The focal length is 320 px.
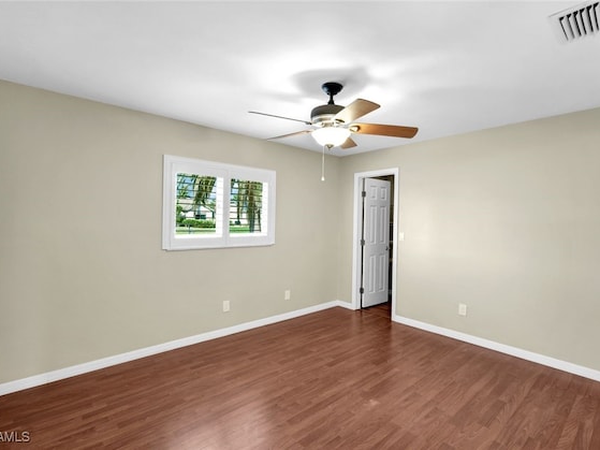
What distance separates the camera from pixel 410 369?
3.03m

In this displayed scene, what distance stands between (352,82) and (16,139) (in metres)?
2.71

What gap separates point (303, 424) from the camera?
2.20 metres

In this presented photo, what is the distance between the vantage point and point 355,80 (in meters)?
2.40

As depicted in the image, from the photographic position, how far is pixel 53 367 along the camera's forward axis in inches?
107

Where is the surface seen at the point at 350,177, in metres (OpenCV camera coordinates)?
(0.81, -0.76, 5.07)

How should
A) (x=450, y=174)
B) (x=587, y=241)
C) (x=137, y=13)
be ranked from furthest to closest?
(x=450, y=174) > (x=587, y=241) > (x=137, y=13)

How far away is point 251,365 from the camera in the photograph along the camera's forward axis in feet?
10.1

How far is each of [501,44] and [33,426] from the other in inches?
153

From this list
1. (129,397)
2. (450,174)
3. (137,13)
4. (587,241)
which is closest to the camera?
(137,13)

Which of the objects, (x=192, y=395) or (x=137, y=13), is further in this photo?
(x=192, y=395)

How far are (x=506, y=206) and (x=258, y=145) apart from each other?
301 cm

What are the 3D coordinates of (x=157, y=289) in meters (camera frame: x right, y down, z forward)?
(-1.49, 0.67, 3.30)

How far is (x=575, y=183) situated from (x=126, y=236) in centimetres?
437

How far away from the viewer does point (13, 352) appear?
2535 mm

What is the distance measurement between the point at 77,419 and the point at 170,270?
147 centimetres

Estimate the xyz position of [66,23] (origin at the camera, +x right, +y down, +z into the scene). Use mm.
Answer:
(-1310, -1130, 1773)

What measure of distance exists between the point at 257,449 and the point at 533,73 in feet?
10.4

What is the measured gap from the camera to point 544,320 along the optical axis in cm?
319

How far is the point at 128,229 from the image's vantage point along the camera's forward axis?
122 inches

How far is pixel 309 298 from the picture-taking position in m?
4.85

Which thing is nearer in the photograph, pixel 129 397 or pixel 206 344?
pixel 129 397

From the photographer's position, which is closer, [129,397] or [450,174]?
[129,397]
